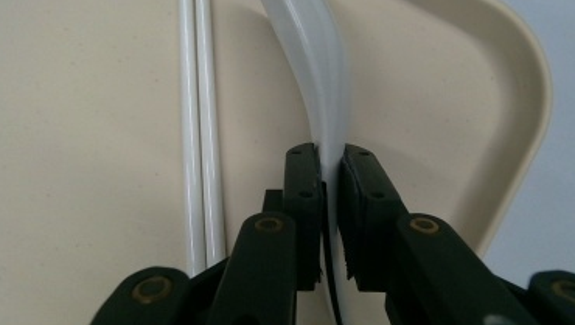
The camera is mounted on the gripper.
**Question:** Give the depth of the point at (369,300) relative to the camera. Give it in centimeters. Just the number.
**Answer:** 10.4

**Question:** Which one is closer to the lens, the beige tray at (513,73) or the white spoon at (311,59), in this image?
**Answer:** white spoon

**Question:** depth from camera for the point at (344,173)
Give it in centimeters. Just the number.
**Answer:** 8.8

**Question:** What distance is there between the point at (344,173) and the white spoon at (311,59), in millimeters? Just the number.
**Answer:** 31

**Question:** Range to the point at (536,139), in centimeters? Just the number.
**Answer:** 10.3

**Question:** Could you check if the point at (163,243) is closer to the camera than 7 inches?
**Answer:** Yes

